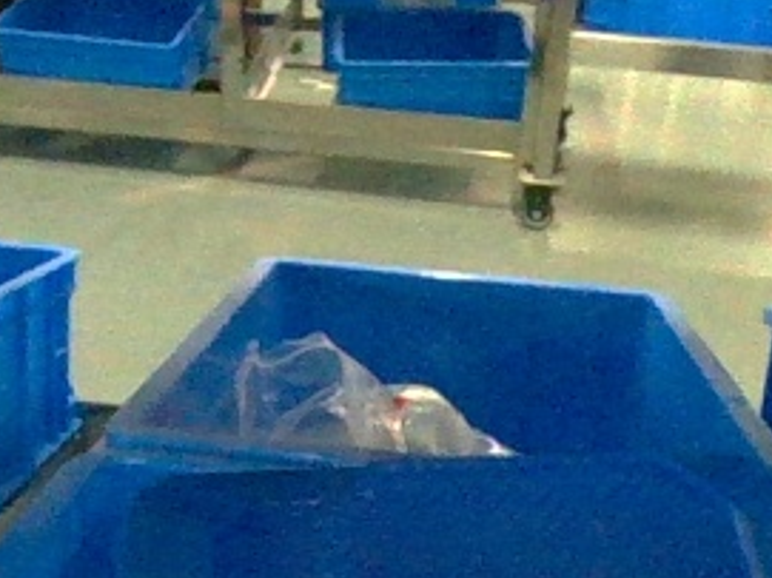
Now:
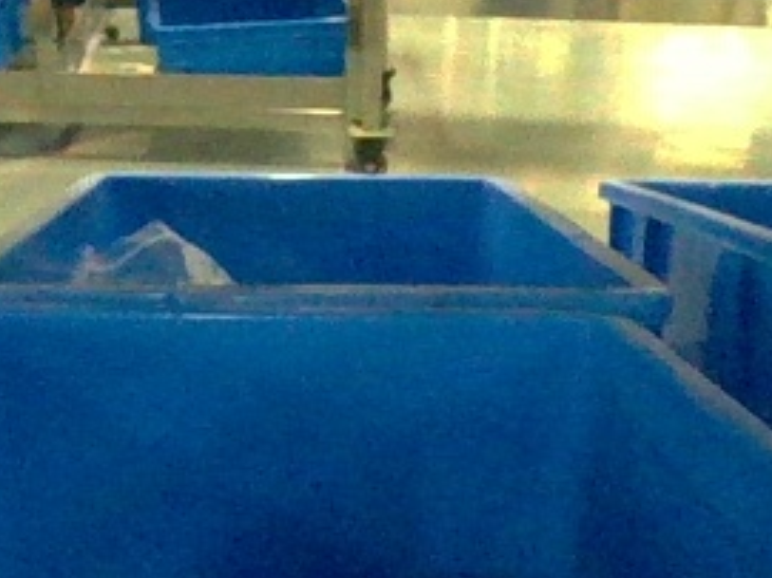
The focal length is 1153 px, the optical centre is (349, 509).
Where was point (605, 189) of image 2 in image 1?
[769, 316]
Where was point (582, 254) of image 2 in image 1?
[734, 425]
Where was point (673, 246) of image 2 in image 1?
out of view
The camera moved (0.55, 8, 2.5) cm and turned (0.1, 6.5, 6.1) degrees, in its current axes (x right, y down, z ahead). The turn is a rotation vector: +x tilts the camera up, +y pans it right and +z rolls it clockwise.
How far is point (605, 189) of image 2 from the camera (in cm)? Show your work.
Same point in image 1: (769, 316)
Lens distortion: small
Corrected for the turn = (769, 316) rotated by (-0.1, -6.5, -6.1) degrees = (605, 289)
Disparity in y = 289 − 189 = 100 px
Pixels from centre = 289 − 509 = -220 px
Depth = (focal length × move down − pixels from centre × move ahead) / disparity = (1153 × 8 − (-220) × 2.5) / 100 = (9224 − (-550)) / 100 = 9774 / 100 = 97.7 cm
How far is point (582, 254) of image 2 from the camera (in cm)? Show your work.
Same point in image 1: (734, 425)
Lens distortion: small
Corrected for the turn = (734, 425) rotated by (-0.1, -6.5, -6.1) degrees = (583, 397)
Disparity in y = 397 − 254 = 143 px
Pixels from centre = 397 − 509 = -112 px
Depth = (focal length × move down − pixels from centre × move ahead) / disparity = (1153 × 8 − (-112) × 2.5) / 143 = (9224 − (-280)) / 143 = 9504 / 143 = 66.5 cm
